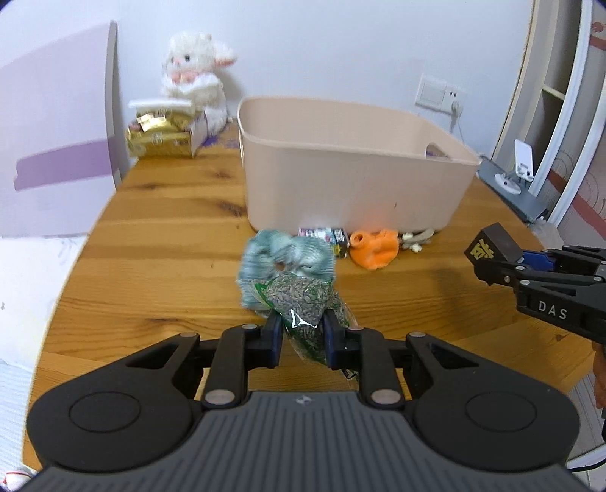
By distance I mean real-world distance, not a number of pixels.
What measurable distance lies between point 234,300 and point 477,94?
911mm

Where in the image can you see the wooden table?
[159, 242]

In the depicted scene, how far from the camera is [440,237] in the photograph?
1.209ft

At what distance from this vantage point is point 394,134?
450 millimetres

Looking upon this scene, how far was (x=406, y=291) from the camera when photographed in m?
0.285

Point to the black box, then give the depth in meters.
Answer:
(491, 246), 0.196 meters

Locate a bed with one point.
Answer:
(23, 288)

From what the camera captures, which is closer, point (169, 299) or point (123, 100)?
point (169, 299)

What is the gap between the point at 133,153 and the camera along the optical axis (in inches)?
17.28

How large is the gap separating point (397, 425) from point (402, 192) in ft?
0.890

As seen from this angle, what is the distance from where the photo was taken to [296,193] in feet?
0.889

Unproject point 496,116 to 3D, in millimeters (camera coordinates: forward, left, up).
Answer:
(729, -658, 448)

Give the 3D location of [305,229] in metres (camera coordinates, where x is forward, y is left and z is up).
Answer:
(0.307, -0.002, 0.019)

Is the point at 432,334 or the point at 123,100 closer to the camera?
the point at 432,334

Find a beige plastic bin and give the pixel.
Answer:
[349,170]

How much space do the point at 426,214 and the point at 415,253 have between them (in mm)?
51

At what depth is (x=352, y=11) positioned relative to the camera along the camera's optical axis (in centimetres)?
49.4

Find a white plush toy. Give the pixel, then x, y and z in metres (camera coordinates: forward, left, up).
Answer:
(197, 76), at (0.460, 0.212, 0.340)

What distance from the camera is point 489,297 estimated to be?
0.291m

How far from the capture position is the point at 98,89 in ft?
1.427

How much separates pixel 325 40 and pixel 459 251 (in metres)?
0.560

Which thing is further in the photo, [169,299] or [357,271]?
[357,271]
